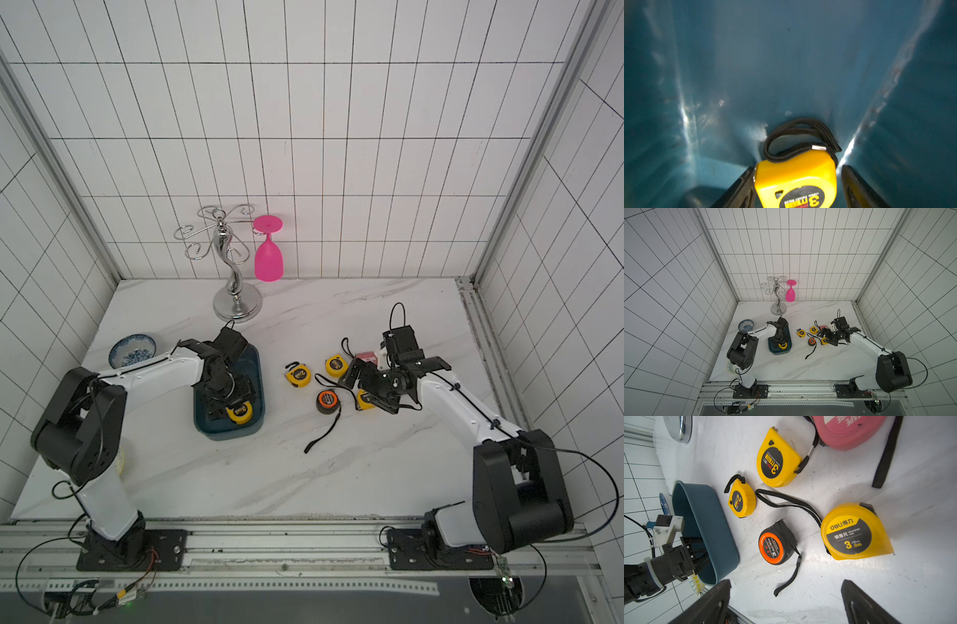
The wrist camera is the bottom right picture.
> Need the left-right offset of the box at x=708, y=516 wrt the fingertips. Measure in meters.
left 0.17 m
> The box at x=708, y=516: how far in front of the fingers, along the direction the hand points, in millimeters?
around 171 mm
